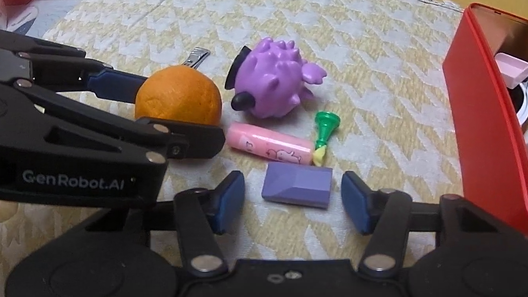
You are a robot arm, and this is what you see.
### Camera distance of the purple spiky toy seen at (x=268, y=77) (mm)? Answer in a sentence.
Looking through the camera, the purple spiky toy seen at (x=268, y=77) is about 167 millimeters away.

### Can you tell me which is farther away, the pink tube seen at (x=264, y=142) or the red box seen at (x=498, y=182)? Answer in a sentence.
When the pink tube seen at (x=264, y=142) and the red box seen at (x=498, y=182) are compared by camera distance, the farther is the pink tube.

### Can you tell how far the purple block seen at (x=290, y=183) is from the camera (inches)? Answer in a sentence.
The purple block seen at (x=290, y=183) appears at a camera distance of 6.0 inches.

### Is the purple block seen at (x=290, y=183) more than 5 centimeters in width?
no

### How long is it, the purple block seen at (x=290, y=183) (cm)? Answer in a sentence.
A ruler laid along the purple block seen at (x=290, y=183) would read about 3.6 centimeters.

